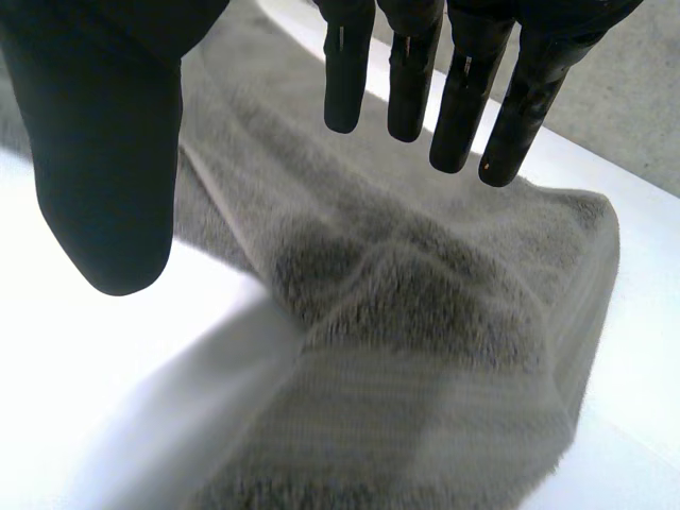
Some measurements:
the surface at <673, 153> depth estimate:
58.4cm
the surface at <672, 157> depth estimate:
58.7cm
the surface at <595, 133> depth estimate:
62.4cm
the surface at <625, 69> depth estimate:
57.7cm
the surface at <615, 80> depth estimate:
58.7cm
